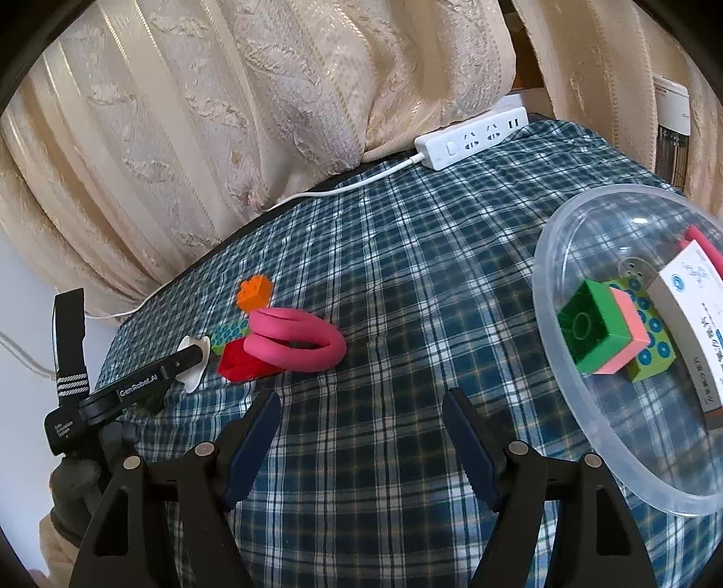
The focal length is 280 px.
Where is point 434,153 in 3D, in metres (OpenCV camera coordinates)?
(0.086, -0.199, 0.288)

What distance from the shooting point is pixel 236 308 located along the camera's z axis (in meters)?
0.307

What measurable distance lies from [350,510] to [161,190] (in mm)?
557

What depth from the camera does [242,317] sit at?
0.288m

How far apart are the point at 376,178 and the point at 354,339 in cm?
22.8

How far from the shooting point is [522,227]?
7.45 inches

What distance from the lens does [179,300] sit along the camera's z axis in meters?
0.436

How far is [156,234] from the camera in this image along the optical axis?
442 mm

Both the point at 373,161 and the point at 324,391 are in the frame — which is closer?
the point at 324,391

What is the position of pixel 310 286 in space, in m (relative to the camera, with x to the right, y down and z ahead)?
(-0.051, -0.030, 0.264)

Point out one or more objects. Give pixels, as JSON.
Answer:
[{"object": "clear bowl", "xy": [587, 407]}]

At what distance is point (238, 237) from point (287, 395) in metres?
0.380

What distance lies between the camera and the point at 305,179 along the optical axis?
0.417m

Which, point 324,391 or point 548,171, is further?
point 548,171

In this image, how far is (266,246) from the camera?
0.369 metres

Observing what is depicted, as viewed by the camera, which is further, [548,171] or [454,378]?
[548,171]

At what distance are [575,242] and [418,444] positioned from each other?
0.177m

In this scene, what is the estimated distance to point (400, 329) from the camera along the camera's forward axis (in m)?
0.184
